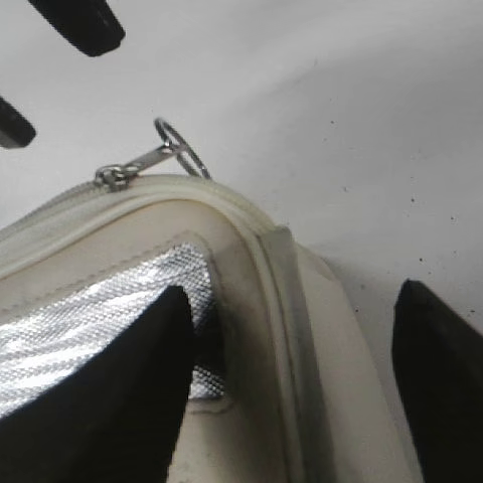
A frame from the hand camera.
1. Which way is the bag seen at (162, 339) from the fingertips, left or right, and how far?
2.6 centimetres left
